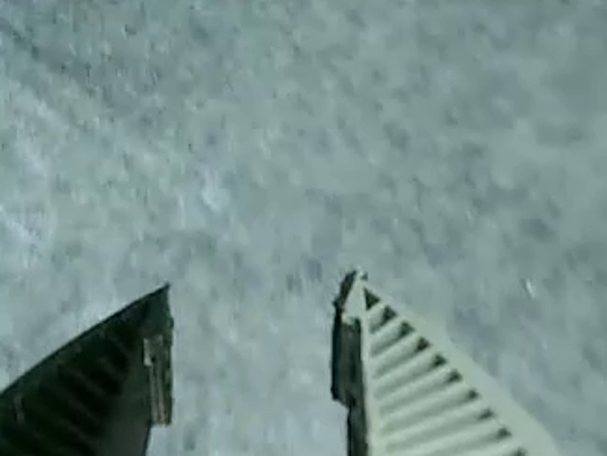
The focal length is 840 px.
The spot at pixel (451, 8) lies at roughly 16.9 centimetres from the camera.
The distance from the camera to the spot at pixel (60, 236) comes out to 16.3 centimetres.
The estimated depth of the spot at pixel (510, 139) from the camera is 17.5 centimetres.
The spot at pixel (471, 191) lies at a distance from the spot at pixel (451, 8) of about 3.7 centimetres.
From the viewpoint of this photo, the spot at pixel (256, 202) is 16.9 centimetres away.
